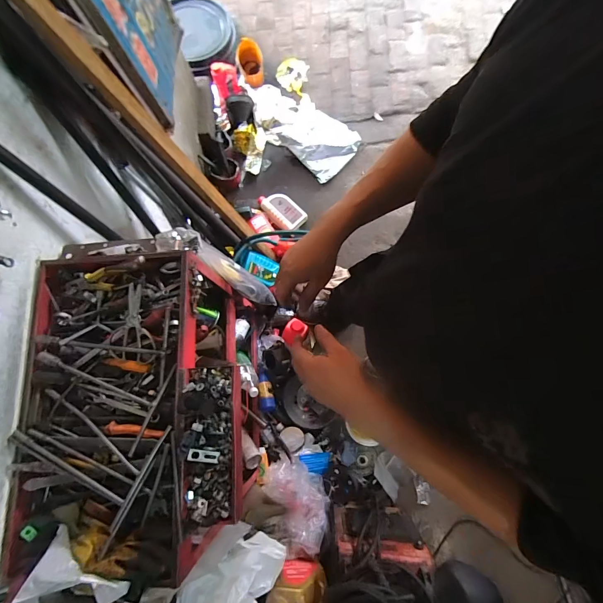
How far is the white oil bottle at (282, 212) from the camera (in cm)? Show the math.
Edges: (262, 196), (297, 229)
True size ≈ 22.7 cm
Apparent size = √((297 - 262)² + (229 - 196)²) = 48 px
Focal length ≈ 330 px
Distance = focal length × true size / apparent size = 330 × 22.7 / 48 = 156.1 cm
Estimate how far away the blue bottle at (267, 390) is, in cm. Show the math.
Edges: (263, 368), (268, 412)
True size ≈ 18.2 cm
Apparent size = √((268 - 263)² + (412 - 368)²) = 44 px
Distance = focal length × true size / apparent size = 330 × 18.2 / 44 = 136.5 cm
